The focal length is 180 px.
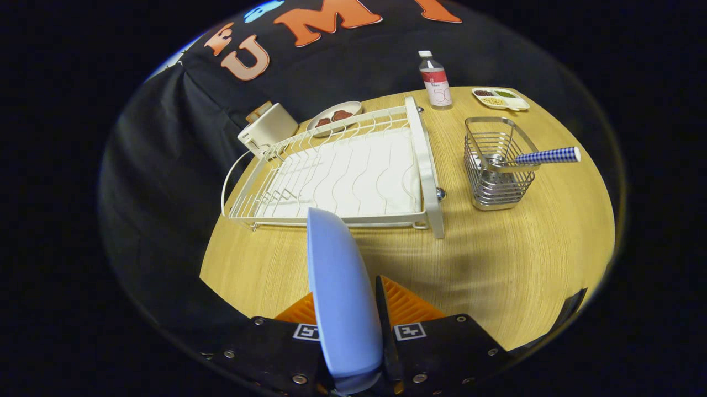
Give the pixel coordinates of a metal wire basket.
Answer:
(497,170)

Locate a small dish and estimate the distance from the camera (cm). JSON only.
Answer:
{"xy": [334, 117], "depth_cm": 49.9}

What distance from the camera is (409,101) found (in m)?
0.181

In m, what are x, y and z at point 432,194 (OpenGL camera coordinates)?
(0.061, 0.011, -0.140)

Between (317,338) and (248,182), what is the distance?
0.393 meters

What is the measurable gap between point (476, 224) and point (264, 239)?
1.254 feet

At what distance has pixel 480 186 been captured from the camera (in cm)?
17.5

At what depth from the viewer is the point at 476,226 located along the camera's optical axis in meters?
0.195

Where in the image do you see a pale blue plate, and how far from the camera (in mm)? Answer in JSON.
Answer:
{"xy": [339, 286], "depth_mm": 80}

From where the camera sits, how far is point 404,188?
259 mm

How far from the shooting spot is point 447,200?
0.236 m

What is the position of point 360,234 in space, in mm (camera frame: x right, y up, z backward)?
(3, -48, -257)

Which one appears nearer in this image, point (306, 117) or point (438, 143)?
point (438, 143)

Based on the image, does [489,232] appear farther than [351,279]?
Yes

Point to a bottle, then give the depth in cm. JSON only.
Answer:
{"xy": [437, 80], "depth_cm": 27.0}

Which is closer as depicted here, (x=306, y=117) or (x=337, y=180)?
(x=337, y=180)

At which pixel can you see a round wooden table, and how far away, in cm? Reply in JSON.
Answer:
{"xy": [497, 264], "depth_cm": 15.6}

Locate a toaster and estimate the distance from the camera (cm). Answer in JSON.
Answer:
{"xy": [269, 129], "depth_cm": 46.9}

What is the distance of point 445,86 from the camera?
283 millimetres

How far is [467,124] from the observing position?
0.167m

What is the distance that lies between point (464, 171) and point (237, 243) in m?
0.534

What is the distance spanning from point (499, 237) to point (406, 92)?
1.882 ft

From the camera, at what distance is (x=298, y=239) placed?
299 mm
